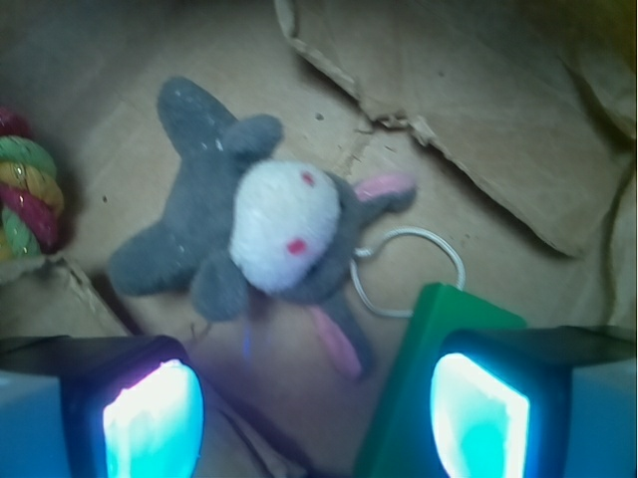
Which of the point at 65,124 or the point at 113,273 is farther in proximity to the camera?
the point at 65,124

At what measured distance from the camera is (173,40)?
0.114 m

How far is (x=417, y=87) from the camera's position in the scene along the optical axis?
115 millimetres

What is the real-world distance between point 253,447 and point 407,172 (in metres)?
0.097

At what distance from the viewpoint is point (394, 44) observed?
0.378 ft

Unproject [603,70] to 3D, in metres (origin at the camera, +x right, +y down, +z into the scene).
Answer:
(0.103, -0.059, 0.098)

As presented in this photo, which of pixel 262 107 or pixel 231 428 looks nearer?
pixel 231 428

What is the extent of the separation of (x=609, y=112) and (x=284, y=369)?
0.138 metres

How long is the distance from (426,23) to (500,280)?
0.097m

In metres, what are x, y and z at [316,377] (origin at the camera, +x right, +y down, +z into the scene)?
(0.004, 0.041, 0.099)

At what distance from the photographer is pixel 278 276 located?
0.075 m

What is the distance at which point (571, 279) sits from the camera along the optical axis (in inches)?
4.12

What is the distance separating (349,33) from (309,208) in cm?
7.9

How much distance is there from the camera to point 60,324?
0.094 meters

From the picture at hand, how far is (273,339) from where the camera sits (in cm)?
10.1

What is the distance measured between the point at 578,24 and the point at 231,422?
6.69 inches

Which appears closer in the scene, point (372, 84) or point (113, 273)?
point (113, 273)

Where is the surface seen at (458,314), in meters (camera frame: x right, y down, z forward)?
(0.043, 0.020, 0.091)

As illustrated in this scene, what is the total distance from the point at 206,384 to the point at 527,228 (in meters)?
0.116

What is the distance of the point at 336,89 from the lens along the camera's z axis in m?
0.116

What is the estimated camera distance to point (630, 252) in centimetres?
9.5
